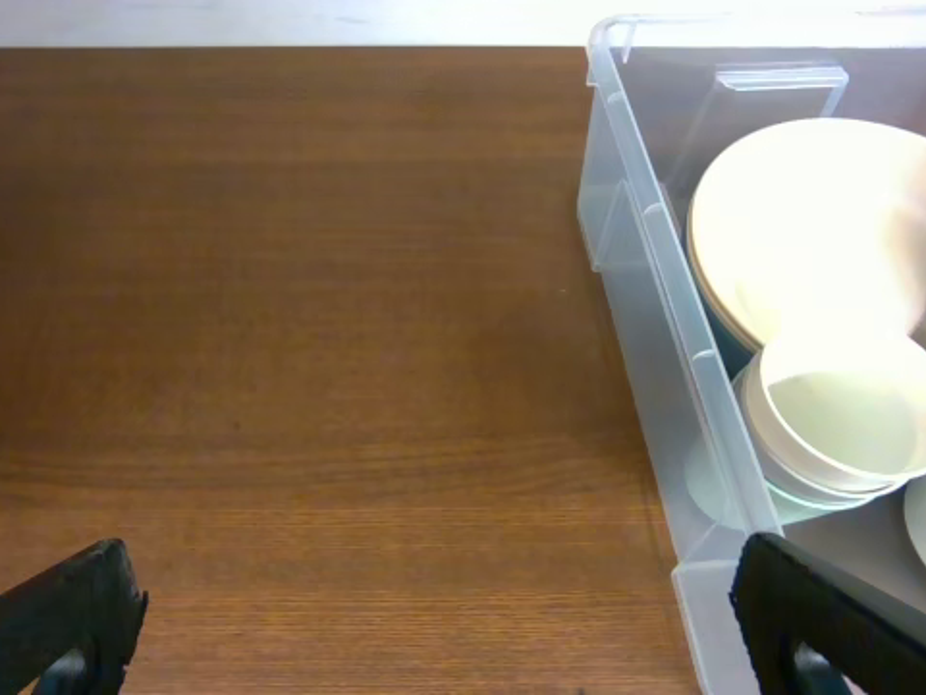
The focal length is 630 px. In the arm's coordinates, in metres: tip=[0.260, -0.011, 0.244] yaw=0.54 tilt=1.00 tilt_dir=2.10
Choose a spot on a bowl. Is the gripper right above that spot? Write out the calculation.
Bowl: at (847, 402)
Where the gripper would land: (433, 681)
Gap right in the picture ≈ 0.174 m
Gap up in the picture ≈ 0.097 m
Picture right, in the arm's axes = (cos(yaw), sin(yaw)) = (cos(0.54), sin(0.54)) = (0.858, 0.514)
Picture up, in the arm's axes = (-sin(yaw), cos(yaw)) = (-0.514, 0.858)
Move = gap right × picture right + gap up × picture up = 0.174 × (0.858, 0.514) + 0.097 × (-0.514, 0.858) = (0.099, 0.173) m
New position = tip + move = (0.260, -0.011) + (0.099, 0.173) = (0.359, 0.162) m
Distance to move = √(0.099² + 0.173²) = 0.199 m
Lined up (within 0.02 m)? 0.199 ≥ 0.02, so no
